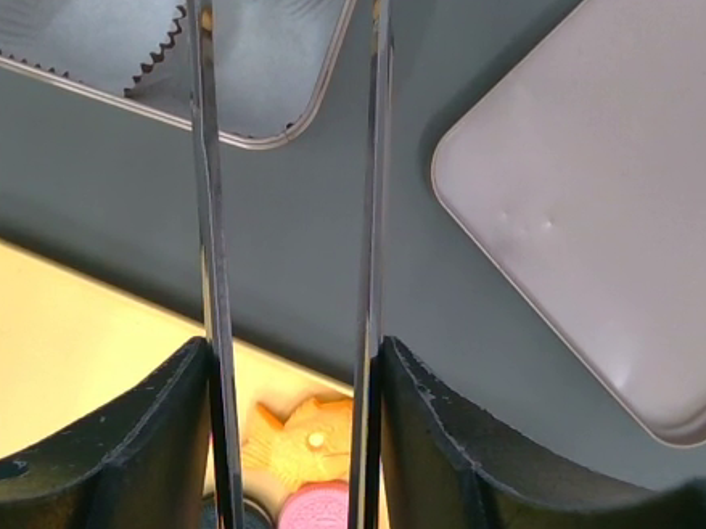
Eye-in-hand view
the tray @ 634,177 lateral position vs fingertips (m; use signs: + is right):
0.144
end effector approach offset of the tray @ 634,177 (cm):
12.2
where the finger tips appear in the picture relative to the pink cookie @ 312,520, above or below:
above
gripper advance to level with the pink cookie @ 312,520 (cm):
1.5
